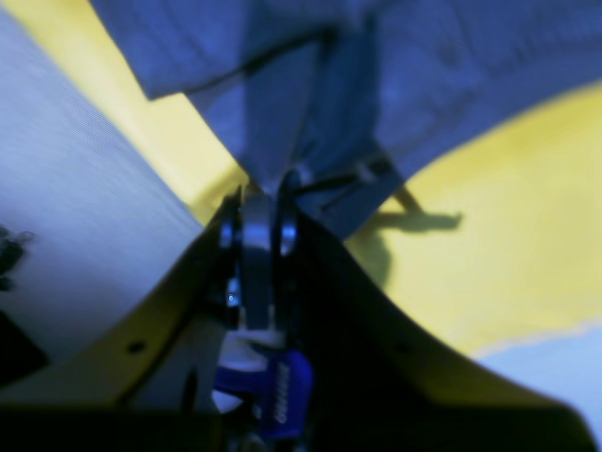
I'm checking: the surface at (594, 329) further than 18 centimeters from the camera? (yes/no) Yes
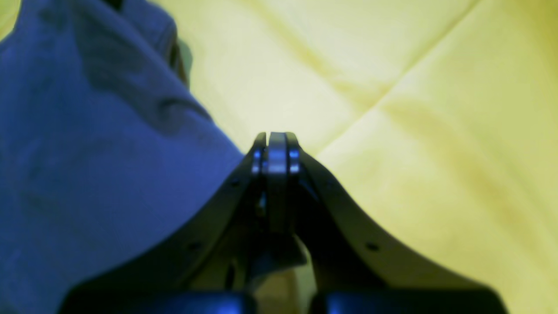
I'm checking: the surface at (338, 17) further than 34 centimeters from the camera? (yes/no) No
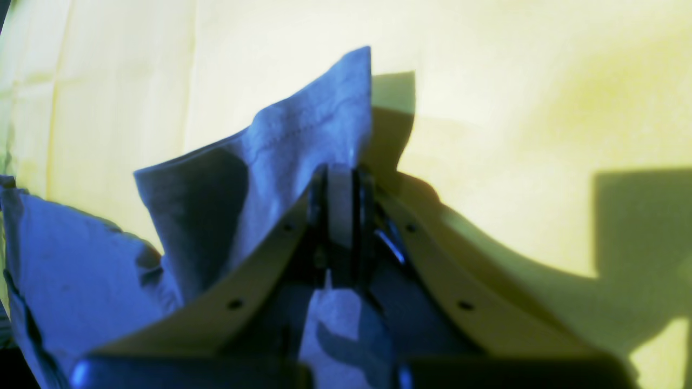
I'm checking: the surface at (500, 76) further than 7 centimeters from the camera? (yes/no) Yes
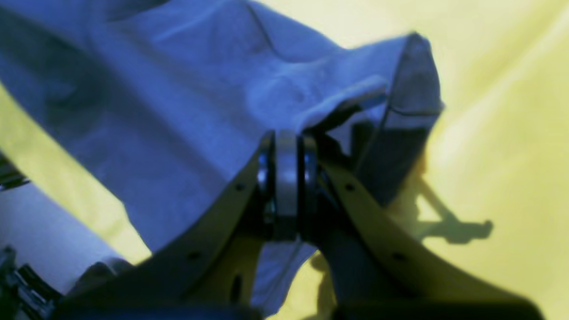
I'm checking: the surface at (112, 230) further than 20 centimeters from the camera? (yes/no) Yes
